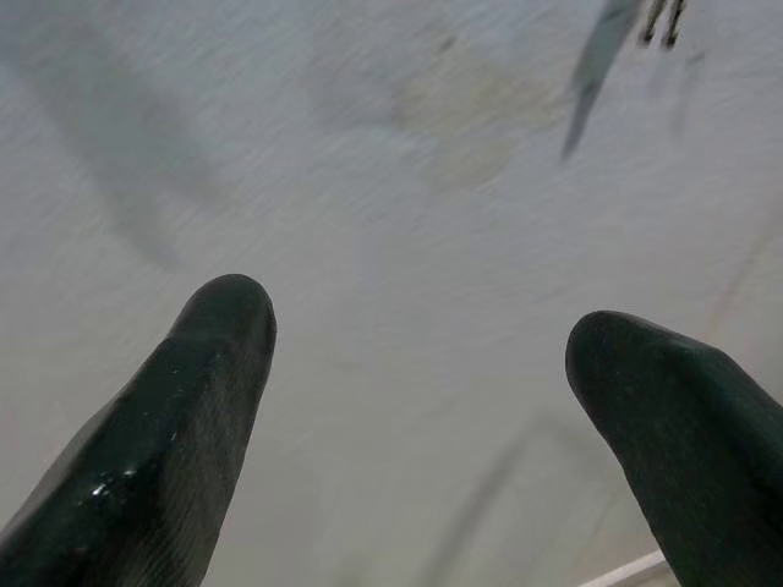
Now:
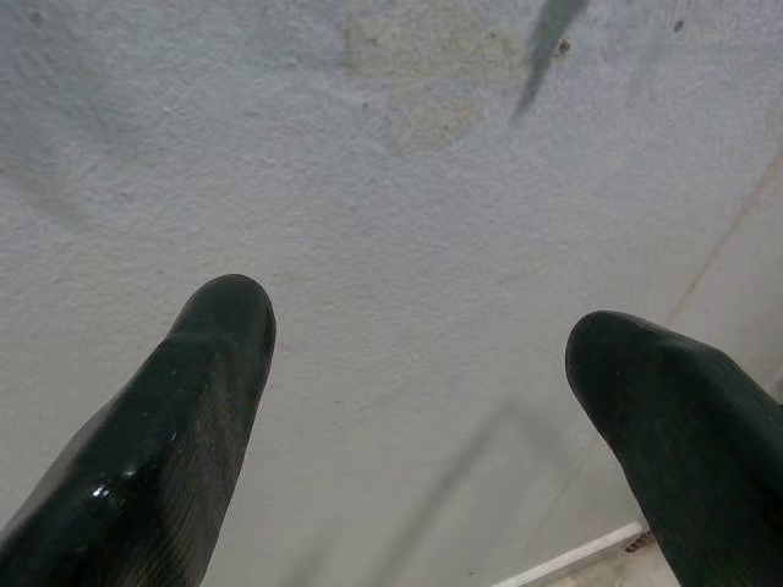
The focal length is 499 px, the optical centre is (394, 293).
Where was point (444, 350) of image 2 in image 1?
[485, 366]
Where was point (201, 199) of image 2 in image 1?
[271, 241]
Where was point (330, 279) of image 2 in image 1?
[381, 305]
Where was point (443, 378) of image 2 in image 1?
[484, 393]
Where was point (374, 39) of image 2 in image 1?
[422, 96]
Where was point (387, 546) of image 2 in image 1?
[432, 558]
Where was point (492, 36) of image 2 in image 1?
[524, 84]
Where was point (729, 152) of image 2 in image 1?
[752, 169]
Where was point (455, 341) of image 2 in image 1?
[495, 358]
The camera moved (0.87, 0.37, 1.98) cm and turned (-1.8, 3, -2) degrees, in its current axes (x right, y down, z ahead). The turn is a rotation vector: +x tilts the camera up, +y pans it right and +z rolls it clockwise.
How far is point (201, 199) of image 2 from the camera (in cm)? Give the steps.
Same point in image 1: (271, 241)
Lens distortion: small
Corrected for the turn = (271, 241) rotated by (1.8, -3, 2) degrees = (245, 219)
Parallax in x = 245 - 201 = 44 px
Pixels from centre = 245 - 394 = -149 px
Depth = (focal length · move right - pixels from centre · move ahead) / parallax = (499 · 0.87 - (-149) · 1.98) / 44 = (434.13 - (-295.02)) / 44 = 729.15 / 44 = 16.6 cm
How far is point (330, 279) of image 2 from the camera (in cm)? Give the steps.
Same point in image 1: (381, 305)
Lens distortion: small
Corrected for the turn = (381, 305) rotated by (1.8, -3, 2) degrees = (355, 288)
Parallax in x = 355 - 330 = 25 px
Pixels from centre = 355 - 394 = -39 px
Depth = (focal length · move right - pixels from centre · move ahead) / parallax = (499 · 0.87 - (-39) · 1.98) / 25 = (434.13 - (-77.22)) / 25 = 511.35 / 25 = 20.5 cm
